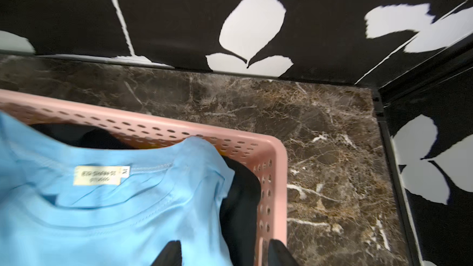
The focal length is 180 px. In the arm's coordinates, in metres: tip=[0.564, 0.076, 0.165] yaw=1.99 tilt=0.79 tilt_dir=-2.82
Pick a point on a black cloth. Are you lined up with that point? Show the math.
Black cloth: at (238, 211)
Going straight down, the gripper lands at: (215, 232)
Gap right in the image ≈ 0.022 m
Gap up in the image ≈ 0.015 m
Image right, in the arm's axes = (cos(yaw), sin(yaw)) = (cos(1.99), sin(1.99)) = (-0.407, 0.913)
Image up, in the arm's axes = (-sin(yaw), cos(yaw)) = (-0.913, -0.407)
Move = gap right * image right + gap up * image up = 0.022 * (-0.407, 0.913) + 0.015 * (-0.913, -0.407) = (-0.023, 0.014) m
Target = tip + move = (0.564, 0.076) + (-0.023, 0.014) = (0.541, 0.090) m
Length of the move = sqrt((-0.023)^2 + 0.014^2) = 0.027 m
Lined up (within 0.02 m)? 0.027 >= 0.02, so no
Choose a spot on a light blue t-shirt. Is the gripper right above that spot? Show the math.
Light blue t-shirt: at (69, 242)
Going straight down, the gripper lands at: (215, 232)
Gap right in the image ≈ -0.126 m
Gap up in the image ≈ -0.011 m
Image right, in the arm's axes = (cos(yaw), sin(yaw)) = (cos(1.99), sin(1.99)) = (-0.407, 0.913)
Image up, in the arm's axes = (-sin(yaw), cos(yaw)) = (-0.913, -0.407)
Move = gap right * image right + gap up * image up = -0.126 * (-0.407, 0.913) + (-0.011) * (-0.913, -0.407) = (0.061, -0.111) m
Target = tip + move = (0.564, 0.076) + (0.061, -0.111) = (0.625, -0.035) m
Length of the move = sqrt(0.061^2 + (-0.111)^2) = 0.127 m
Lined up (within 0.02 m)? 0.127 >= 0.02, so no
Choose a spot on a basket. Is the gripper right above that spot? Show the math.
Basket: at (144, 131)
Going straight down, the gripper lands at: (215, 232)
Gap right in the image ≈ -0.073 m
Gap up in the image ≈ 0.085 m
Image right, in the arm's axes = (cos(yaw), sin(yaw)) = (cos(1.99), sin(1.99)) = (-0.407, 0.913)
Image up, in the arm's axes = (-sin(yaw), cos(yaw)) = (-0.913, -0.407)
Move = gap right * image right + gap up * image up = -0.073 * (-0.407, 0.913) + 0.085 * (-0.913, -0.407) = (-0.048, -0.101) m
Target = tip + move = (0.564, 0.076) + (-0.048, -0.101) = (0.516, -0.025) m
Length of the move = sqrt((-0.048)^2 + (-0.101)^2) = 0.112 m
Lined up (within 0.02 m)? 0.112 >= 0.02, so no
